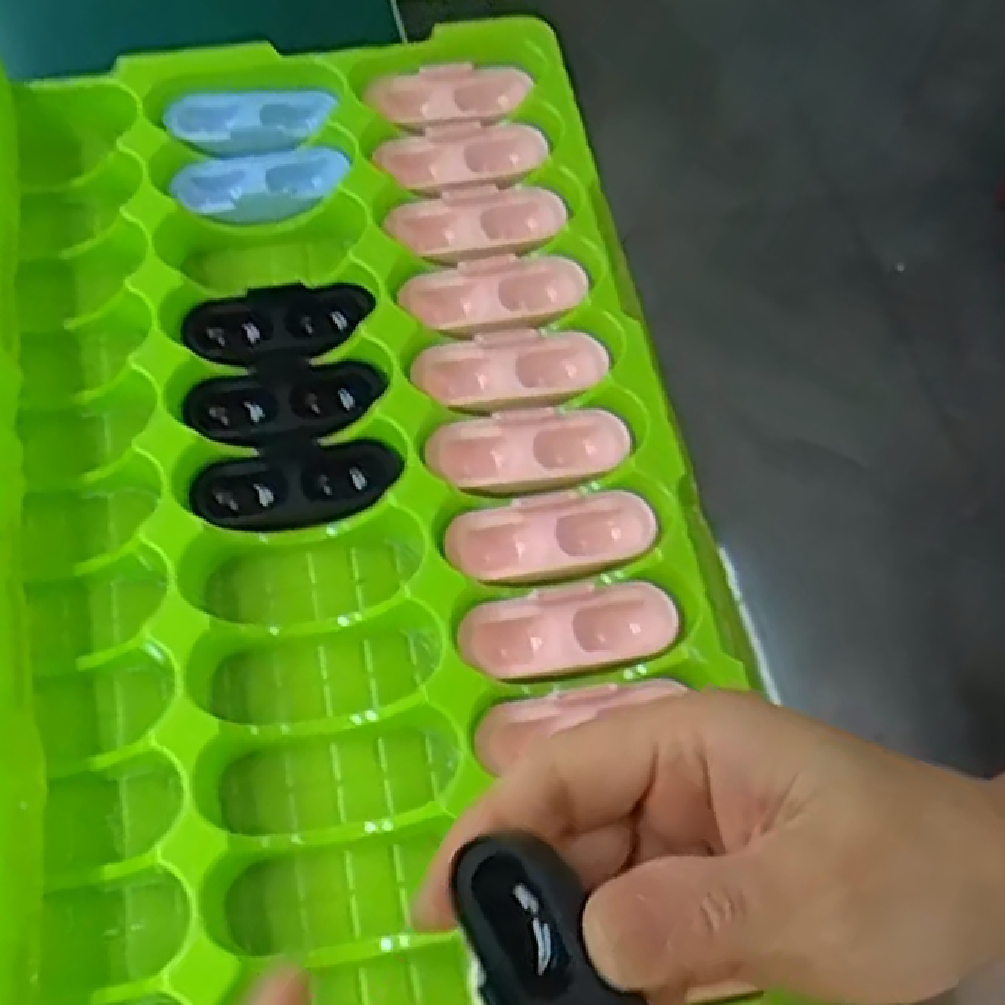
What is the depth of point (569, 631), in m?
0.300
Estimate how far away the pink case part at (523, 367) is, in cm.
34.1
